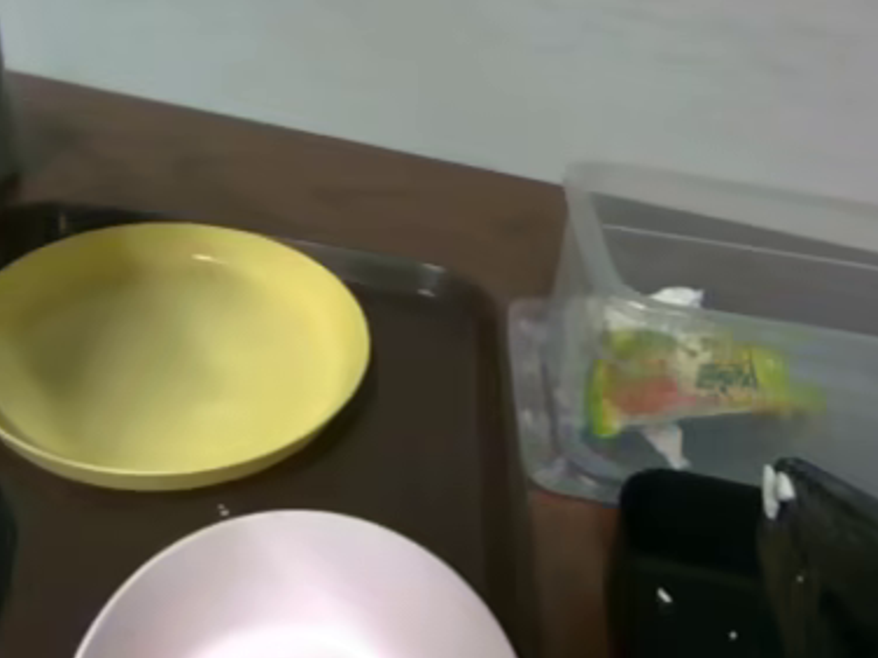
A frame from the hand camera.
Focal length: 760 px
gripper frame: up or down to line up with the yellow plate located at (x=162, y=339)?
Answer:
down
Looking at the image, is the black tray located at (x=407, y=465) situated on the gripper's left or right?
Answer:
right
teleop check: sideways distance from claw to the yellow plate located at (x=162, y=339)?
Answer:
left by 10 cm
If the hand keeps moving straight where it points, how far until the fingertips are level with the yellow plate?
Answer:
roughly 25 cm
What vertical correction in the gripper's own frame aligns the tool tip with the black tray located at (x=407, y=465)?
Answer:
down by 15 cm
